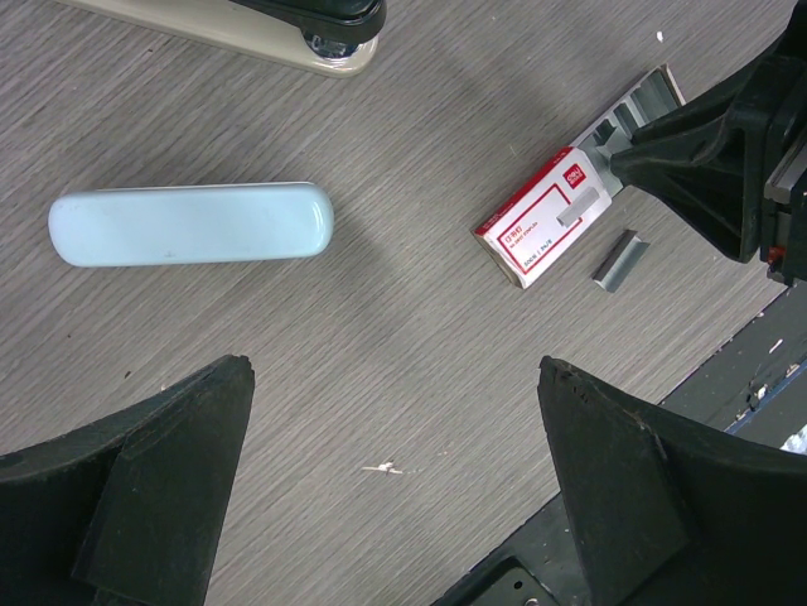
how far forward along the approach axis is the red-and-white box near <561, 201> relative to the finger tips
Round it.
about 0.12m

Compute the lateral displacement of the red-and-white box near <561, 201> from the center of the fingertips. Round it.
right: 0.09m

